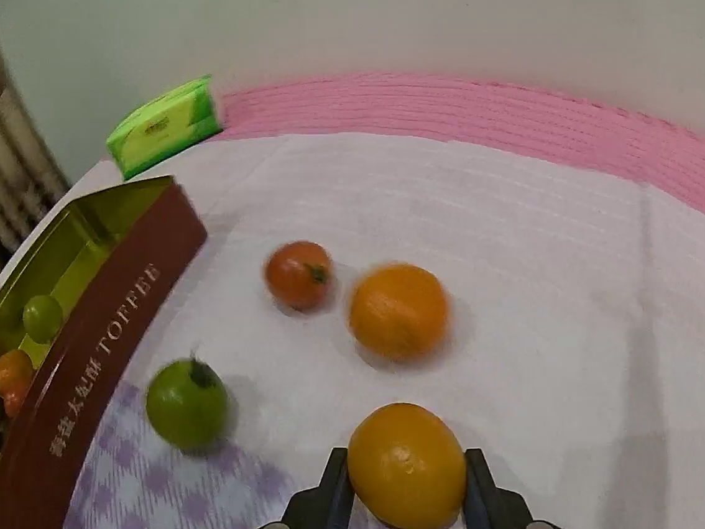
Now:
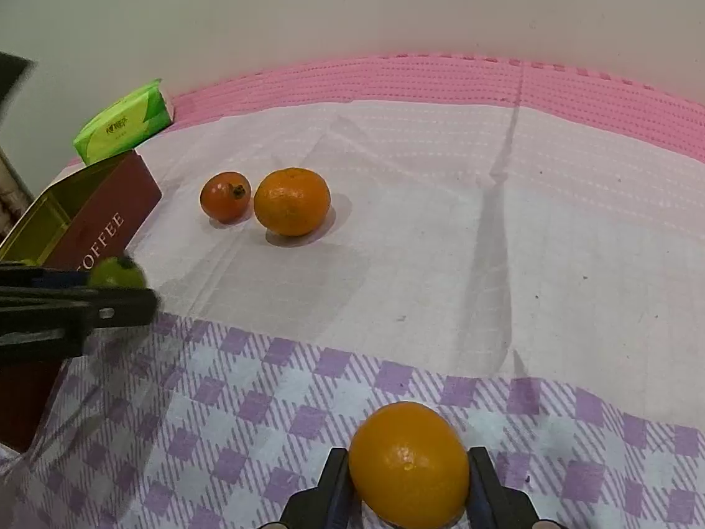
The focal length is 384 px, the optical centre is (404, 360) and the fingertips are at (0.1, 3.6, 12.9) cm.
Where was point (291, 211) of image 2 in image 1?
[407, 341]
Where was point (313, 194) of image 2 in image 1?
[430, 314]
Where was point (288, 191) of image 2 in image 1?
[400, 307]
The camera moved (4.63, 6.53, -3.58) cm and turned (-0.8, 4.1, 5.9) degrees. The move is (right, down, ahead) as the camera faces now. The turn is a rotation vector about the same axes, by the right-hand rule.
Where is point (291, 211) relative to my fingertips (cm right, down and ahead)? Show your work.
Match in image 1: (407, 341)
Lens distortion: too large to triangulate
Depth by eye ≈ 17.4 cm
Right of the camera ≈ -5.6 cm
Down from the camera ≈ -7.4 cm
From the fingertips = (right, down, depth) - fingertips = (-5.6, -7.4, 17.4) - (0.1, 3.6, 12.9) = (-5.7, -11.0, 4.5) cm
Is that point where the fingertips would close? no
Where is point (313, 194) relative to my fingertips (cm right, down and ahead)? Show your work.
Match in image 1: (430, 314)
Lens distortion: too large to triangulate
Depth by eye ≈ 17.6 cm
Right of the camera ≈ -4.6 cm
Down from the camera ≈ -8.3 cm
From the fingertips = (right, down, depth) - fingertips = (-4.6, -8.3, 17.6) - (0.1, 3.6, 12.9) = (-4.7, -11.9, 4.7) cm
Is that point where the fingertips would close? no
